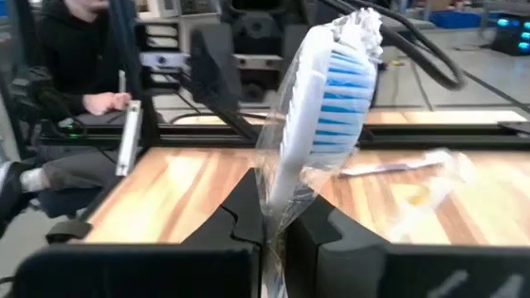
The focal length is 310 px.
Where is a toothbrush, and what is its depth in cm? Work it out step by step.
Pixel: (332, 90)
Endpoints: (285, 124), (357, 139)
Size in pixels = √((357 − 285)² + (139 − 124)²) = 74 px
True size ≈ 1.7 cm
Distance = focal length × true size ÷ size in pixels = 310 × 1.7 ÷ 74 = 7.1 cm
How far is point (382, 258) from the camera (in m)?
0.036
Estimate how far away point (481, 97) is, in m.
2.765
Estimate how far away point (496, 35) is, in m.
3.899
